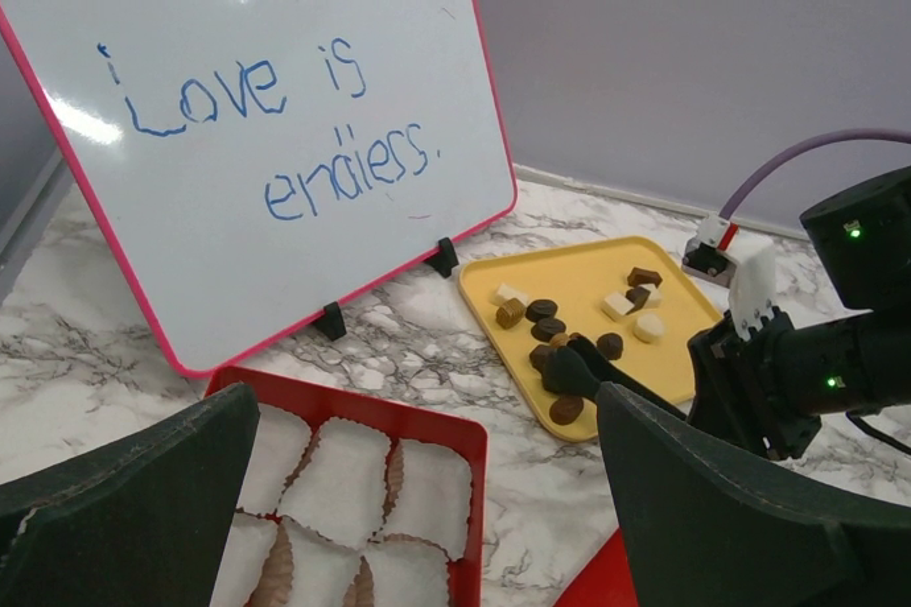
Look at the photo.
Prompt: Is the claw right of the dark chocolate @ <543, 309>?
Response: No

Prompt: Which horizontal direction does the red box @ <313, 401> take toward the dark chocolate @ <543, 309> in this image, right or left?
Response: Right

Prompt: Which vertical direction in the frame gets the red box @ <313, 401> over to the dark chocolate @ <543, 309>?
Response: Up

